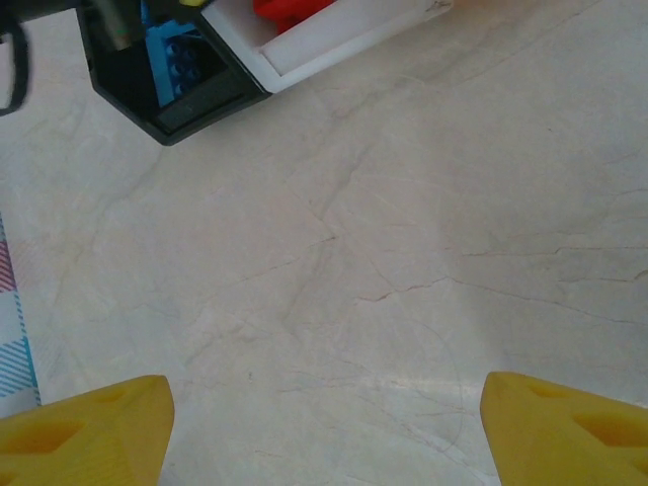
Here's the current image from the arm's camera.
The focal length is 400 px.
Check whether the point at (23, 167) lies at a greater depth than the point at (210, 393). yep
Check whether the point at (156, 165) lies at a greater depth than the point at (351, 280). yep
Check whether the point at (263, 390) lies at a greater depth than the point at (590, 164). yep
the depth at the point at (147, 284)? approximately 425 mm
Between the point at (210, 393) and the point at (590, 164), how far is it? approximately 363 mm
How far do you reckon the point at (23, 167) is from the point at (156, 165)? approximately 318 mm
